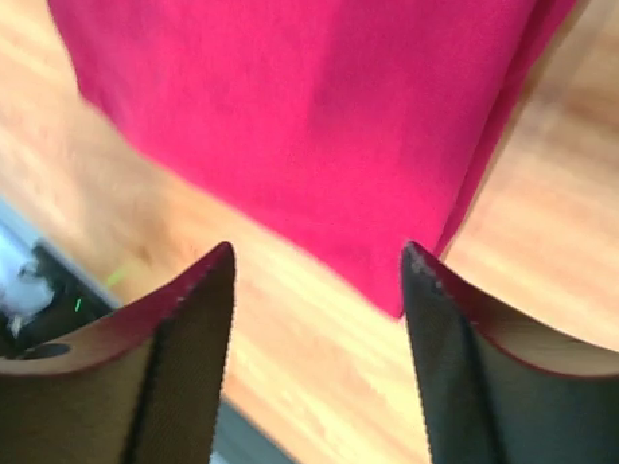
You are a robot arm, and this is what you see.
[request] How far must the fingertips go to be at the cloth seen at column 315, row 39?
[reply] 2.9 in
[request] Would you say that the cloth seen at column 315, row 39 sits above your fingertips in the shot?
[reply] yes
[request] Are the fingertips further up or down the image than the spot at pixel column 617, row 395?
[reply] up
